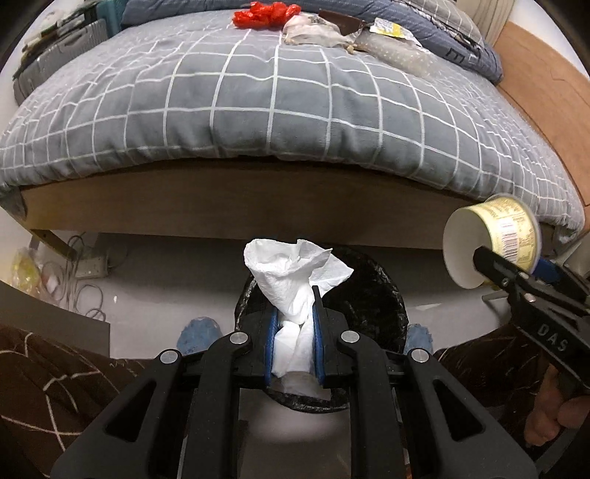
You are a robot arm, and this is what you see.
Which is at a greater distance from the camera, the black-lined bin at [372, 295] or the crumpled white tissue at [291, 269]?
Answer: The black-lined bin
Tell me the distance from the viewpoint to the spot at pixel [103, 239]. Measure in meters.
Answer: About 0.579 meters
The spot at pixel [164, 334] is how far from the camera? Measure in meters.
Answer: About 0.504 meters
